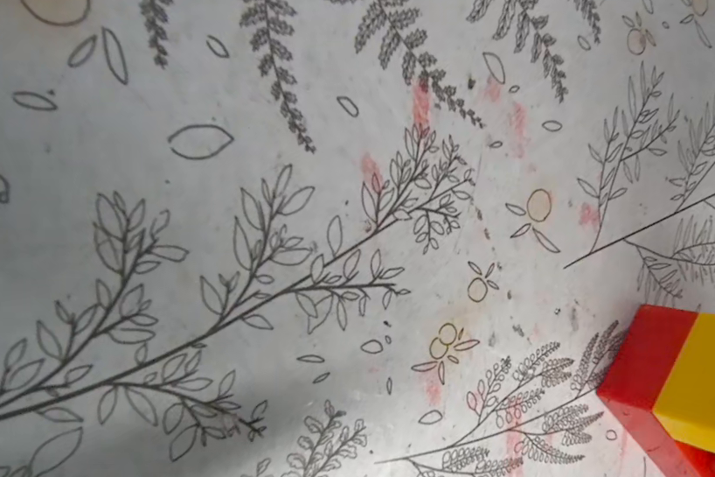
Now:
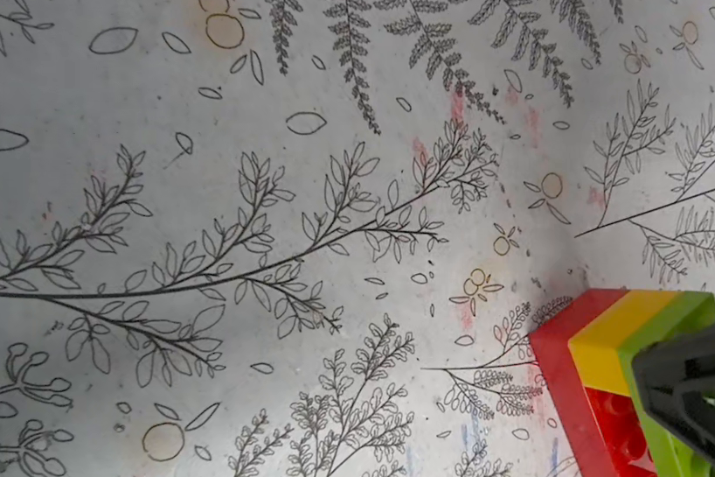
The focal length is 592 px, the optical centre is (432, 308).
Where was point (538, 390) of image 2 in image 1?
[519, 461]
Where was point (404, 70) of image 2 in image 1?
[347, 56]
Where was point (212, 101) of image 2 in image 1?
[40, 115]
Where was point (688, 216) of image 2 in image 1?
[686, 229]
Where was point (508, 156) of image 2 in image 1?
[486, 171]
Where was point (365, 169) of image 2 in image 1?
[294, 204]
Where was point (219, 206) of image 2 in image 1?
[63, 280]
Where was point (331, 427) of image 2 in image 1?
out of view
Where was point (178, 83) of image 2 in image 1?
out of view
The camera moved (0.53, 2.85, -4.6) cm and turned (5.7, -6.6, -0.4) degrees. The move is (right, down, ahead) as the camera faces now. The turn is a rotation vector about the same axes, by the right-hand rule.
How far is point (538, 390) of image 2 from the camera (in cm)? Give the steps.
Match in image 1: (519, 461)
Lens distortion: small, but non-square pixels can throw off triangulation
Depth ≈ 19.7 cm
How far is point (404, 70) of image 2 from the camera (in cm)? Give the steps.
Match in image 1: (347, 56)
Lens distortion: small, but non-square pixels can throw off triangulation
Depth ≈ 16.7 cm
